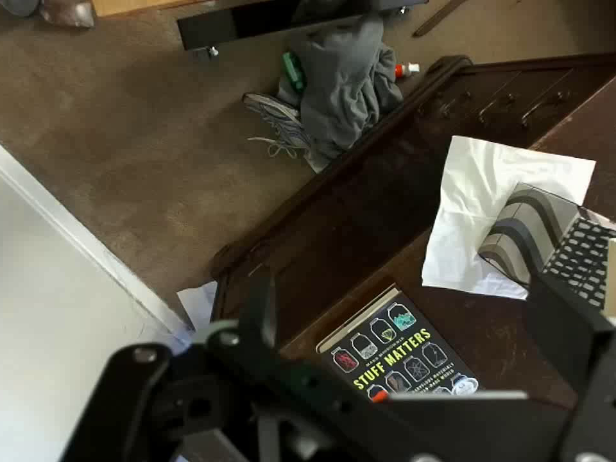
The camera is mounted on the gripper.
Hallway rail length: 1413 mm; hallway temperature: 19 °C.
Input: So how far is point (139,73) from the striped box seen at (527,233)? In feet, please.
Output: 3.6 ft.
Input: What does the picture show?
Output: A robot gripper is above a dark wooden piece of furniture holding a book, a white paper and patterned boxes, with a shoe and grey fabric on the brown floor beyond.
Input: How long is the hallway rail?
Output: The hallway rail is 1413 mm long.
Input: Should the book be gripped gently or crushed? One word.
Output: Gently
